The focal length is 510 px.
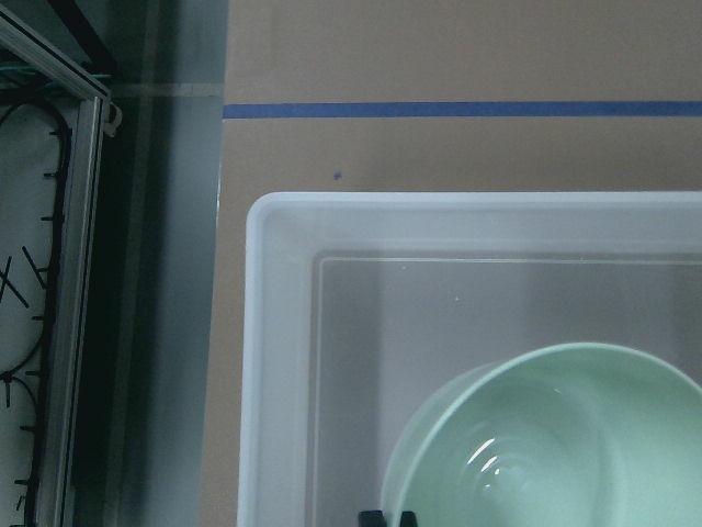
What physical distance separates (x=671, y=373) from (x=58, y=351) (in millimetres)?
1169

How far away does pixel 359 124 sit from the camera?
1.110 ft

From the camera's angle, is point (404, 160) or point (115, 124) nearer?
point (404, 160)

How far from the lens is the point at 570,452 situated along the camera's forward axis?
0.766 ft

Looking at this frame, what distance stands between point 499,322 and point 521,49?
177mm

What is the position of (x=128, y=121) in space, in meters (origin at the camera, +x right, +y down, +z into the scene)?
(-0.555, -0.362, 1.272)

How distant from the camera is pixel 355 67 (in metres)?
0.34

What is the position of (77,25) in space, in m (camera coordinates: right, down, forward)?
(-0.634, -0.556, 1.173)

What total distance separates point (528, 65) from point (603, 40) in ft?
0.16

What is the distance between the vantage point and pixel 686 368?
0.30m

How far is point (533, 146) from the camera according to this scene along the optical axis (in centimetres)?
32.4

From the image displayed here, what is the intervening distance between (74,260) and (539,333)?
42.26 inches

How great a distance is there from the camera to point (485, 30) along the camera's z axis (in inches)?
13.23

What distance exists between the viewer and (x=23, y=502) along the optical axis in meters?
1.05

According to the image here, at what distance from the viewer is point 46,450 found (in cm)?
105.9

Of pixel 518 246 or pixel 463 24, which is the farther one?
pixel 463 24

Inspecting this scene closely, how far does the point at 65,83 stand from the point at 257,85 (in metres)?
0.95

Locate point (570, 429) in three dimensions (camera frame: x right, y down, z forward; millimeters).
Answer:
(100, 74, 233)

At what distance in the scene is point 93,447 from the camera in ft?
3.85

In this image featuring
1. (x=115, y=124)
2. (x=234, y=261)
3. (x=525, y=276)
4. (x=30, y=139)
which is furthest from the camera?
(x=115, y=124)

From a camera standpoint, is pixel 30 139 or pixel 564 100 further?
pixel 30 139

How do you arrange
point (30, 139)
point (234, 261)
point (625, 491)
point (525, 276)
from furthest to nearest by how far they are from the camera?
point (30, 139), point (234, 261), point (525, 276), point (625, 491)

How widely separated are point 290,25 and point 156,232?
0.98 m
